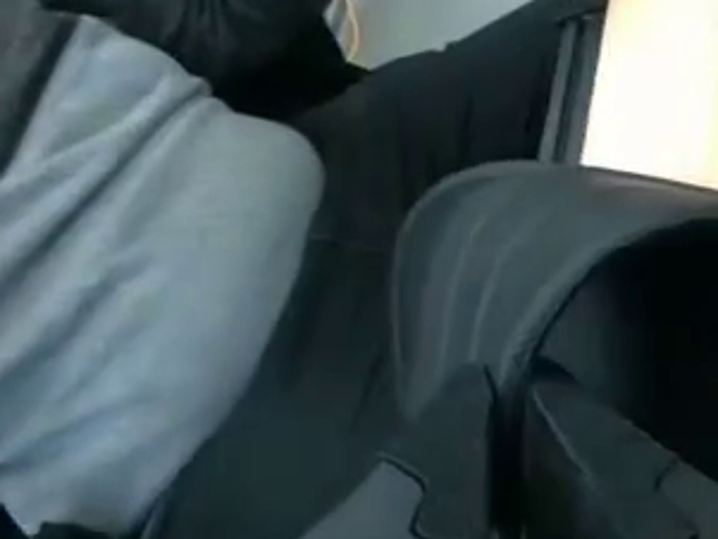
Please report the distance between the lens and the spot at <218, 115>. 65.7 centimetres
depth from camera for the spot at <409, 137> 65.4 centimetres
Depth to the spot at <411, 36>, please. 192.9 centimetres
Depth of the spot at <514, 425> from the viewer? 9.1 centimetres
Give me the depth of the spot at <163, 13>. 69.4 centimetres
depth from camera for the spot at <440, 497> 6.5 centimetres
